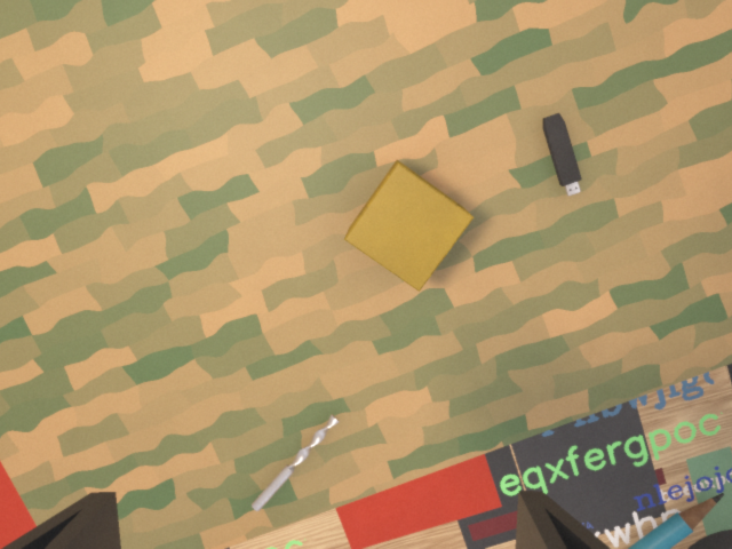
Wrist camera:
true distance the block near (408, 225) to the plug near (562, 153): 10.7 centimeters
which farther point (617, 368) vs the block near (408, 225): point (617, 368)
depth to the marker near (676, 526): 43.4 centimeters
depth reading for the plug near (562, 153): 39.3 centimeters
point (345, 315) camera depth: 42.6 centimeters
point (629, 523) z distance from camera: 44.9 centimeters
